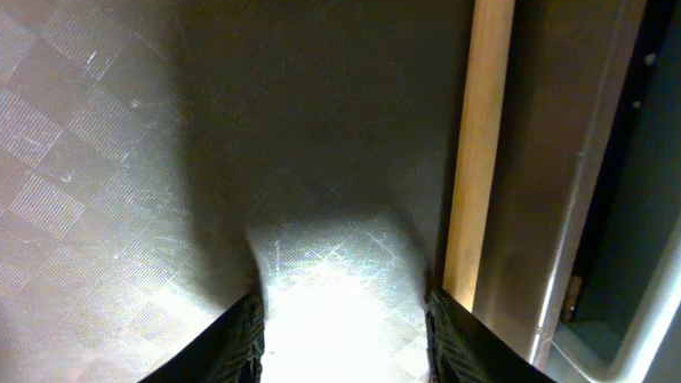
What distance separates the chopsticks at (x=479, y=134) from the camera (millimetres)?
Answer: 81 millimetres
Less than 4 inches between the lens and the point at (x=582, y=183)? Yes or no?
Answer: Yes
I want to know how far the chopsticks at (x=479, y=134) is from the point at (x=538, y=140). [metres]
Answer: 0.012 metres
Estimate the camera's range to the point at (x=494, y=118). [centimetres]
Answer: 8.0 centimetres
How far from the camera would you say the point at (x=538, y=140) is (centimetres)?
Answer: 7.9 centimetres
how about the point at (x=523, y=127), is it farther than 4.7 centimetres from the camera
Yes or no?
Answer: Yes
